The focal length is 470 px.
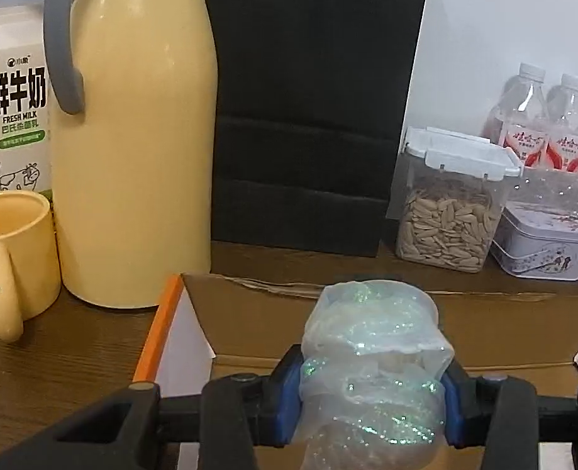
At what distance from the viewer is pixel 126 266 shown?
0.346 metres

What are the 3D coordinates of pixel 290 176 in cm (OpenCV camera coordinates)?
(0.1, -5.7, 46.0)

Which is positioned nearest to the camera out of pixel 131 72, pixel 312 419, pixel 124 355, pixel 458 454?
pixel 312 419

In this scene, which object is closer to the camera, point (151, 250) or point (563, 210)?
point (151, 250)

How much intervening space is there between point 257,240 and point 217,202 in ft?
0.187

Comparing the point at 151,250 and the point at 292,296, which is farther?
the point at 151,250

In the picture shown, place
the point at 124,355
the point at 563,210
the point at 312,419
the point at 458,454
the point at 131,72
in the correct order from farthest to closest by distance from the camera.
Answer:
the point at 563,210, the point at 124,355, the point at 131,72, the point at 458,454, the point at 312,419

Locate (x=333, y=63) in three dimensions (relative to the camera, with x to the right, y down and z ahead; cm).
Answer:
(3.8, -15.8, 41.4)

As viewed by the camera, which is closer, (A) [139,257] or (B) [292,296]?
(B) [292,296]

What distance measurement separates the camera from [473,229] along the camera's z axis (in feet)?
1.464

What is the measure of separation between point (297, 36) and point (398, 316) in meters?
0.350

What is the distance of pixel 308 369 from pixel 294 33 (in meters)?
0.363

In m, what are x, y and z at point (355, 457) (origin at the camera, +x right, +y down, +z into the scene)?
(0.016, 0.058, 0.111)

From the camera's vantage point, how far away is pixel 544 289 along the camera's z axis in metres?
0.449

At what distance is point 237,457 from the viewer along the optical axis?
7.1 centimetres

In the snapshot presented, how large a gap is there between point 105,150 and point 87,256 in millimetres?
86

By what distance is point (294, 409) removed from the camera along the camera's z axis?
0.368 ft

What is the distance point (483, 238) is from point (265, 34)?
0.973 ft

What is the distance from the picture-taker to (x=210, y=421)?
3.32 inches

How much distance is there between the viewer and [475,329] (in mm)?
308

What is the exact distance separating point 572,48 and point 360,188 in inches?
13.38

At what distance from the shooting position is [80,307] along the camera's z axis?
0.358m

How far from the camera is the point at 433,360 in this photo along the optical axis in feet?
0.381
